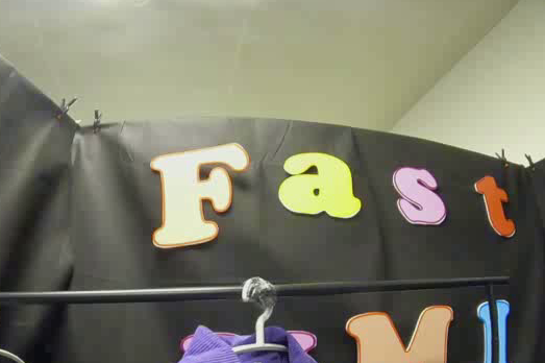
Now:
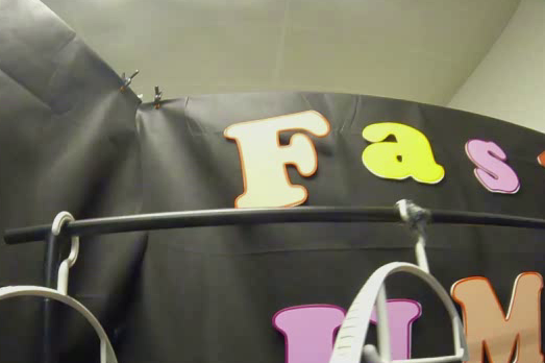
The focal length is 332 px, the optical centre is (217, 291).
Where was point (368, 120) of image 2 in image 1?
[293, 150]
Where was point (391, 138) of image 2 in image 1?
[312, 169]
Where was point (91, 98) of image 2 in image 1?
[25, 136]
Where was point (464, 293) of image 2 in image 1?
[360, 328]
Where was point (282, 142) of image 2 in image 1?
[202, 176]
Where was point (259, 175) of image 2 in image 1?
[177, 210]
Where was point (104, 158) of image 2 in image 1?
[35, 197]
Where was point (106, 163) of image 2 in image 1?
[37, 201]
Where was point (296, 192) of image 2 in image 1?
[208, 228]
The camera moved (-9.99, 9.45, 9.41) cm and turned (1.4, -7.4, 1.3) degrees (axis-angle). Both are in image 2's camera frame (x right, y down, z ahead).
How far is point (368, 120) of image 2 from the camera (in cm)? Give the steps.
In image 1: (293, 150)
Lens distortion: too large to triangulate
Estimated depth: about 73.5 cm
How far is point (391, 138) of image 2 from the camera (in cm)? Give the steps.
In image 1: (312, 169)
Lens distortion: too large to triangulate
Estimated depth: about 70.5 cm
